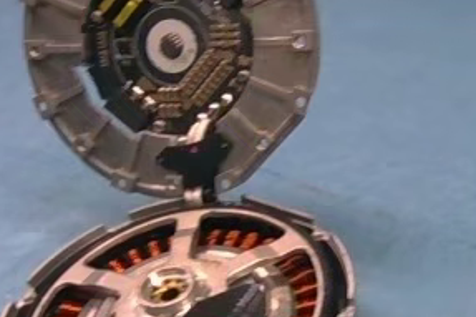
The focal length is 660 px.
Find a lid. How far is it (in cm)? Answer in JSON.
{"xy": [173, 25], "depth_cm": 20.3}
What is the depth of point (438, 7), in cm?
41.0
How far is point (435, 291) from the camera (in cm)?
21.9
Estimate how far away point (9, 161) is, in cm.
30.9
